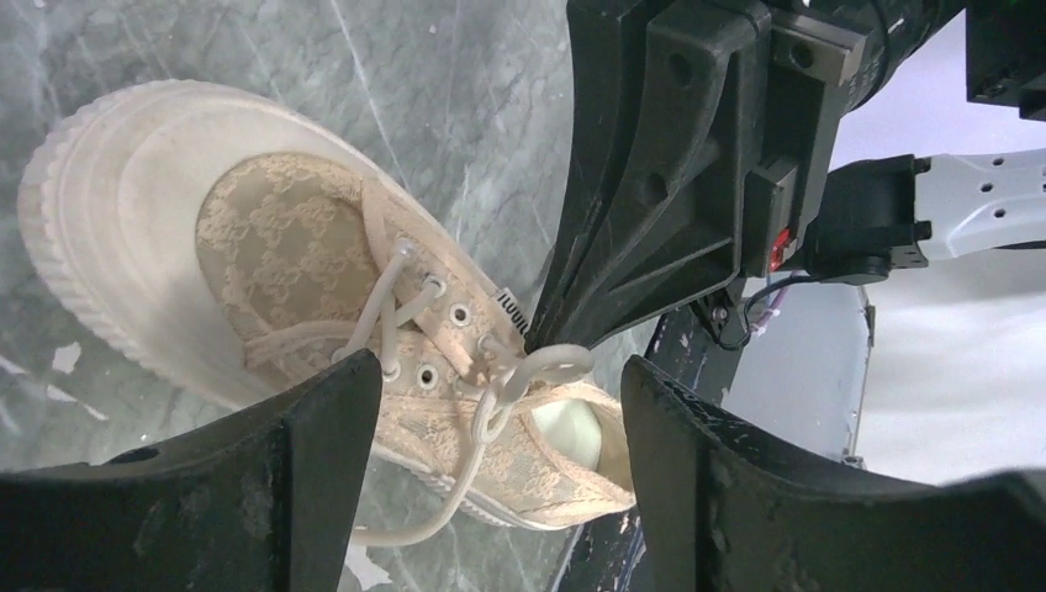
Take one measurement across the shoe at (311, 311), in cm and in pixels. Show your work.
True size ≈ 21.5 cm
Endpoints: (72, 116), (574, 524)
Apparent size = sqrt((574 - 72)^2 + (524 - 116)^2) = 647 px
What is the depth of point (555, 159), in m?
0.32
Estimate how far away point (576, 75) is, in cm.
15.1
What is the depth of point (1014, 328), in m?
1.01
